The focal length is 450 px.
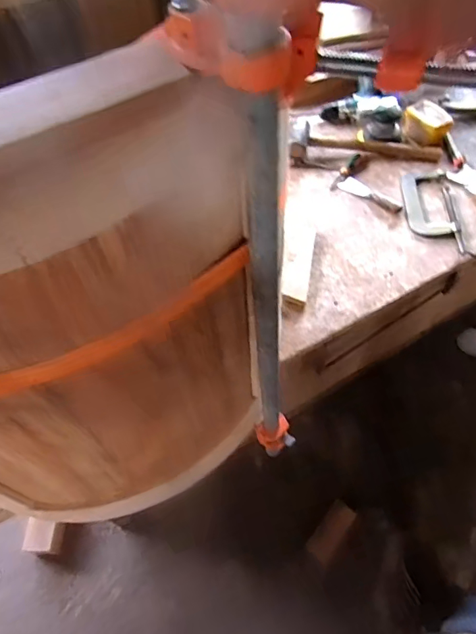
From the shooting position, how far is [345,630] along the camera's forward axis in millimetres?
1174

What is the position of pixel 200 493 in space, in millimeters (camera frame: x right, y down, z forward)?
(-111, 524, 1350)

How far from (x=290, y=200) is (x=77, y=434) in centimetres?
73.2

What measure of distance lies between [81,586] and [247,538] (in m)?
0.504

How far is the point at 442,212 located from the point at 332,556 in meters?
0.968

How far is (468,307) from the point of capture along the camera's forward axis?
1736 mm

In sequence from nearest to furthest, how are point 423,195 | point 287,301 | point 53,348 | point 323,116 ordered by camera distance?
point 53,348
point 287,301
point 423,195
point 323,116

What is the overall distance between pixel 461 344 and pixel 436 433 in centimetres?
38.4

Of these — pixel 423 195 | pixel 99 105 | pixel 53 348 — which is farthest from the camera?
pixel 423 195

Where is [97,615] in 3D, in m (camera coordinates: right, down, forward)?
(-0.398, 0.851, 1.302)

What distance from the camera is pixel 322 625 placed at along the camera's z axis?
118.9 cm

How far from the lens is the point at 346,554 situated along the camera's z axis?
1.283 meters

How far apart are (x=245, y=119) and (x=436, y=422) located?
1.469 meters

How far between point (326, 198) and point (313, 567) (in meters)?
0.992

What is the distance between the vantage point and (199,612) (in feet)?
4.216

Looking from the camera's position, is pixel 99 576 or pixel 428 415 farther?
pixel 428 415

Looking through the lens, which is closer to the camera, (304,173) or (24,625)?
(304,173)

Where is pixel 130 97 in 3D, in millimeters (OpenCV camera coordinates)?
(-58, -118, 242)

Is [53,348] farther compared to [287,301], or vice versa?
[287,301]

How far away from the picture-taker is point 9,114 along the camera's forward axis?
229 millimetres

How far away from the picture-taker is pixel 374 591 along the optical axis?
4.053ft

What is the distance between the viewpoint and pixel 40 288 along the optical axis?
0.926 feet

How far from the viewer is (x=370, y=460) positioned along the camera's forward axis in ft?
4.626
